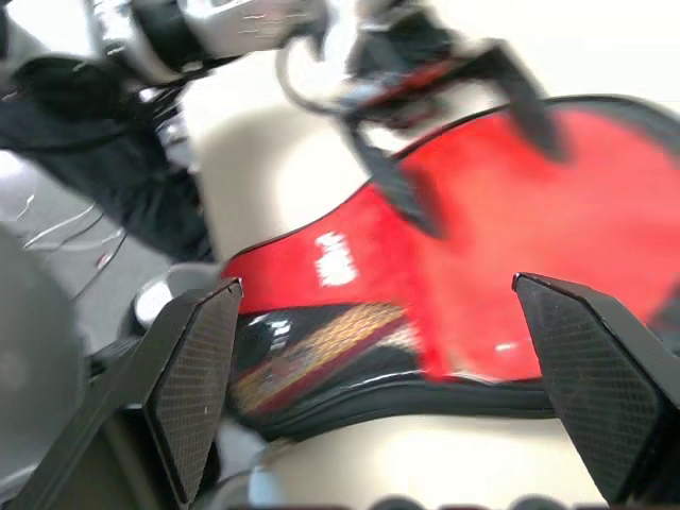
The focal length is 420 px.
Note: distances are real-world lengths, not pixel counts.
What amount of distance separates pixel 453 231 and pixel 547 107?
0.275ft

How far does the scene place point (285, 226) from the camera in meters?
0.30

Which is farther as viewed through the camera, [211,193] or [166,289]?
[166,289]

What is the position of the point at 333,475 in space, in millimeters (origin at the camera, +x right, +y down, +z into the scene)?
(-1, 117, 221)

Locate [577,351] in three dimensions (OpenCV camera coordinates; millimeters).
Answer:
(46, 18, 78)

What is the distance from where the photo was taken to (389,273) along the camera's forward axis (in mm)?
240

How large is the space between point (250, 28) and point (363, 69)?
0.10 meters

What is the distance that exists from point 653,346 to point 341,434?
0.19m

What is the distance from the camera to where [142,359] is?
65 mm

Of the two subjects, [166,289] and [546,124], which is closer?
[546,124]

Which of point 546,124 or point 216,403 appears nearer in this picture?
point 216,403

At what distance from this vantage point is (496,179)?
24.3 centimetres

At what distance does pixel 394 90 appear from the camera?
21.9cm

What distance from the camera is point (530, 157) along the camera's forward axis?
24.1cm

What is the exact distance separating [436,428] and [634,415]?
167mm

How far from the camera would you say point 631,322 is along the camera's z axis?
0.232 feet

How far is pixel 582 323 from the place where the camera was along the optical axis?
0.08 metres

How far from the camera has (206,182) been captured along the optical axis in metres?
0.34

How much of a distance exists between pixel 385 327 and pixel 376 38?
15.1 cm

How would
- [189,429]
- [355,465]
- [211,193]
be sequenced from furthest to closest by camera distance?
[211,193] > [355,465] > [189,429]

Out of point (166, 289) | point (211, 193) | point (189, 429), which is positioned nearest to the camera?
point (189, 429)

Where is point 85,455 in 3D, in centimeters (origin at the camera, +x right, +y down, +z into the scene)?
(-3.2, 2.6, 5.3)

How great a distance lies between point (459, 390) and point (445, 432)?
0.03m
